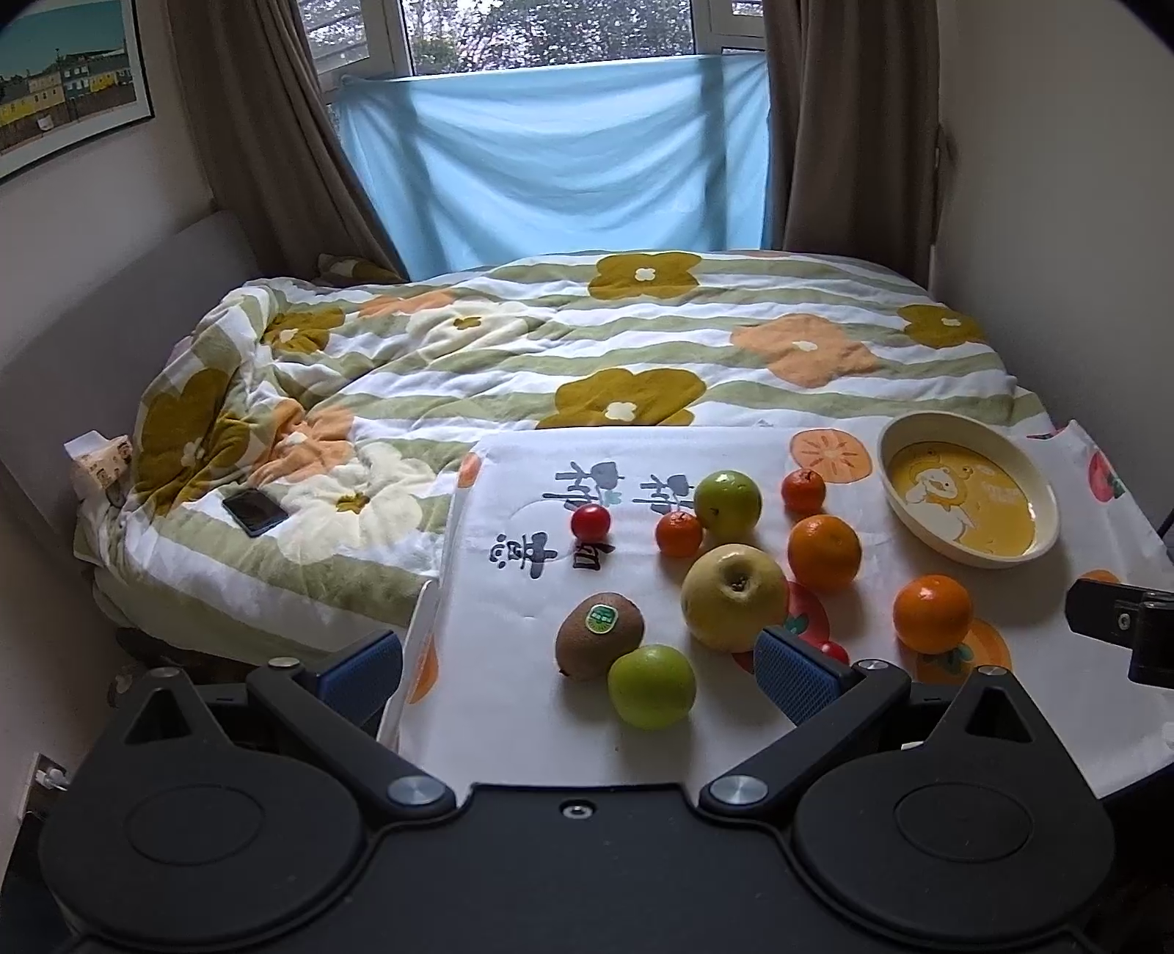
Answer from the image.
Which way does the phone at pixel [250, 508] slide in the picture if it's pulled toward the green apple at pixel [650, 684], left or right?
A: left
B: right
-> B
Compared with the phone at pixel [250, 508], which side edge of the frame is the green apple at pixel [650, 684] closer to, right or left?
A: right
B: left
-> A
